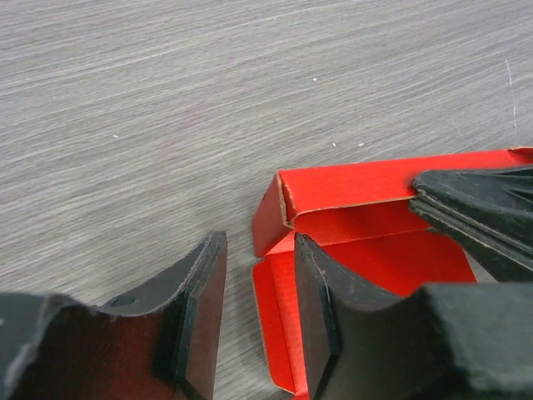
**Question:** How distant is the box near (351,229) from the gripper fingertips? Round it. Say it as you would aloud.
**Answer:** eight centimetres

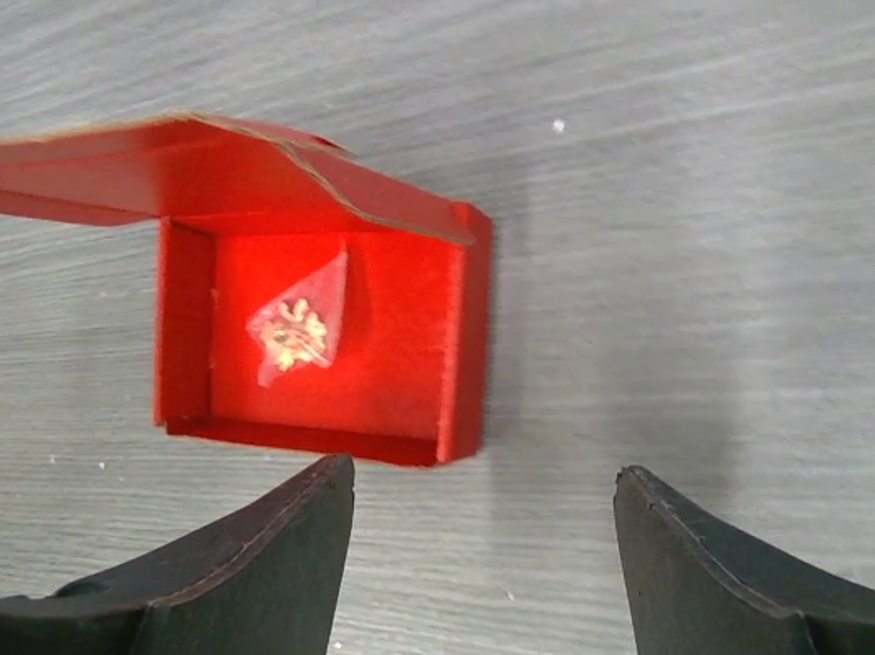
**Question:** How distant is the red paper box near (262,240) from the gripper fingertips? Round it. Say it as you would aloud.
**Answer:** sixteen centimetres

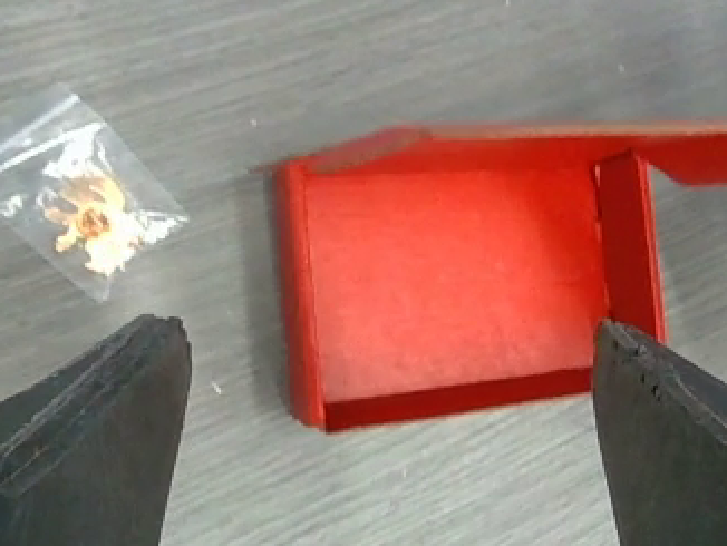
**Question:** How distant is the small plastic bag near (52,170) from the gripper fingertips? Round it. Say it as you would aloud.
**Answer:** sixteen centimetres

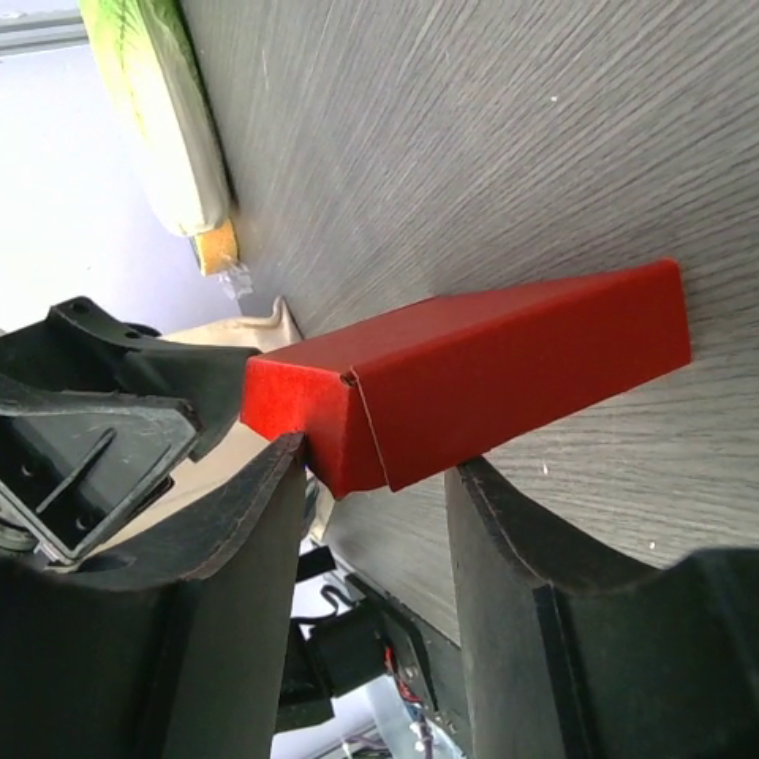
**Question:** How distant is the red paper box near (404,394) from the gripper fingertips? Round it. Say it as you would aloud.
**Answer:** three centimetres

